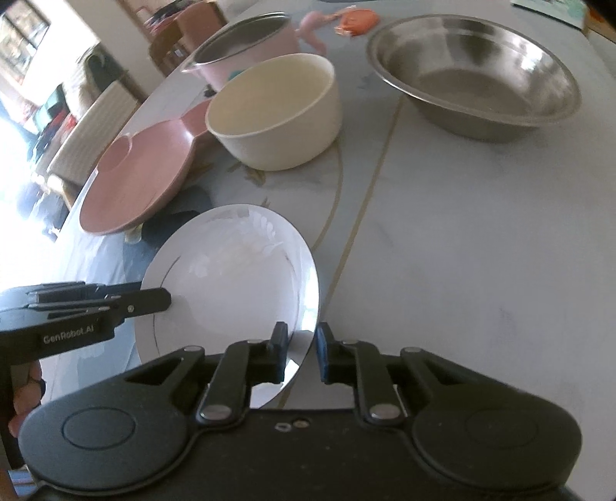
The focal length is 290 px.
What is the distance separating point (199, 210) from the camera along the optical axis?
0.28 metres

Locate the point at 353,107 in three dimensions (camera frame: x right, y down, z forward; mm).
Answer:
(53, -163, 268)

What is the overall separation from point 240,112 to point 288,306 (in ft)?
0.69

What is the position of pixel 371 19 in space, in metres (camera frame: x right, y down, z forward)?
(0.110, -0.386, 0.324)

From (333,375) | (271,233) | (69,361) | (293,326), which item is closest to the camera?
(333,375)

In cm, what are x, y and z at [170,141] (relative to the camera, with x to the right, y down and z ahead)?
(-17.9, -16.4, 33.5)

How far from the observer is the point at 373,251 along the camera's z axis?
0.21 metres

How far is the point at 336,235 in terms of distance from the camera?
8.66 inches

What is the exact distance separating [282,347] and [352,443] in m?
0.06

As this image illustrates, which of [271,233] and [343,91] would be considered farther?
[343,91]

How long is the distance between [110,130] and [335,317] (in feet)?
6.38

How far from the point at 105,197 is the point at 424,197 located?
14.96 inches

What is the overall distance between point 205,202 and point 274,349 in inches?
8.96

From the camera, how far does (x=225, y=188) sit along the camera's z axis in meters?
0.28

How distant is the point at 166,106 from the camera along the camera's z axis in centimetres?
42.8

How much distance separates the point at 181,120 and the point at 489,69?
0.40 m

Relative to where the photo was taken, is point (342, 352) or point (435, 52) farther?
point (435, 52)

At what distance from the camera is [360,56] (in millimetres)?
305

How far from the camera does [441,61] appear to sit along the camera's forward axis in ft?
0.81

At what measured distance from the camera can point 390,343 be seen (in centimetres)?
17.8

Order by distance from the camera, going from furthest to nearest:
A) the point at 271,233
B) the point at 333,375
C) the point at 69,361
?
the point at 69,361 > the point at 271,233 > the point at 333,375

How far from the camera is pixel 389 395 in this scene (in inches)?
2.42

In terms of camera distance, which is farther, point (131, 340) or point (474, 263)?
point (131, 340)
